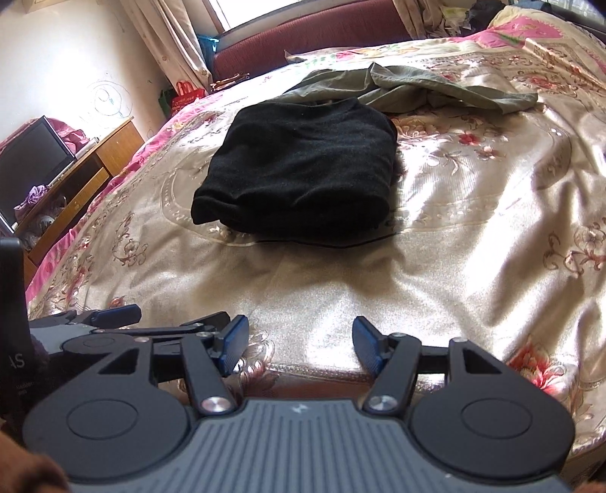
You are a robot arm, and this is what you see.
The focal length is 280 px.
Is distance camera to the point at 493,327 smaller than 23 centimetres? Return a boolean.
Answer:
True
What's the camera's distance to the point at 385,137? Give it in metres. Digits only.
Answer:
0.284
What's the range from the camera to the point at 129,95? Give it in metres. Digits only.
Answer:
1.731
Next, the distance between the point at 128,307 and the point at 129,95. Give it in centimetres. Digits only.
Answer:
238.3
